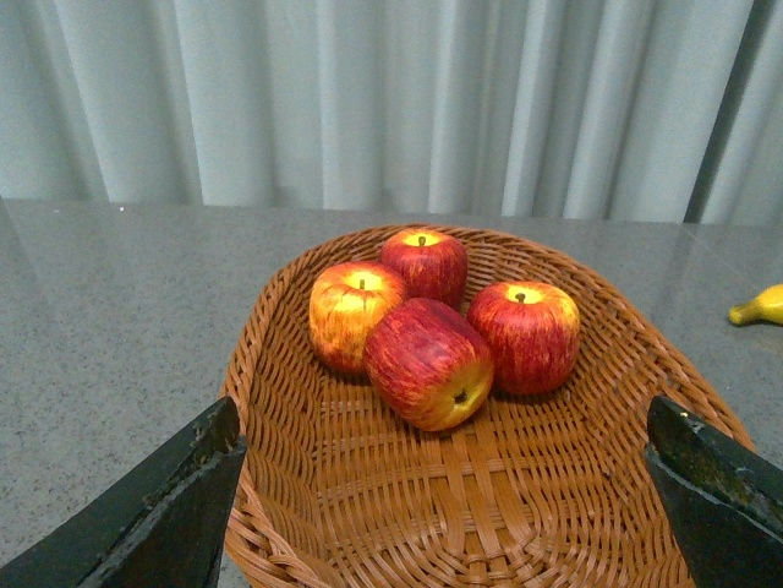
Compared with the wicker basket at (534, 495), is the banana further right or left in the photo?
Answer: Right.
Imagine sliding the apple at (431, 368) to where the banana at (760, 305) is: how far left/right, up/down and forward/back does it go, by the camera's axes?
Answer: 29.6 centimeters to the right, then 3.1 centimeters up, then 16.2 centimeters forward.
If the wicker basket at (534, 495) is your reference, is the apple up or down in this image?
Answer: Up.
